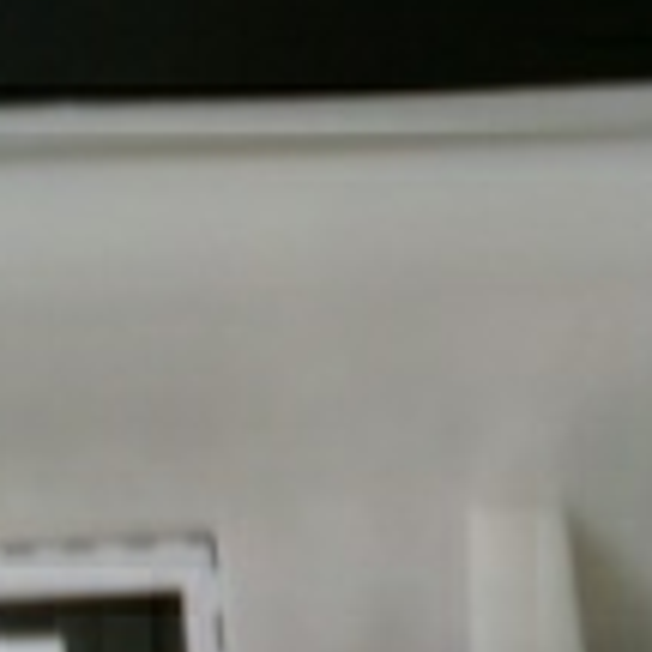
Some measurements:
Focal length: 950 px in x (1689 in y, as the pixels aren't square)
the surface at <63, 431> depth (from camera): 0.074 meters
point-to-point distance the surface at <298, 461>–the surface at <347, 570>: 0.006 meters
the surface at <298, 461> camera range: 0.073 meters
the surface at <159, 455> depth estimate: 0.074 meters
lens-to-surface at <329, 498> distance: 0.073 meters
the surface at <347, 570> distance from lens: 0.075 meters
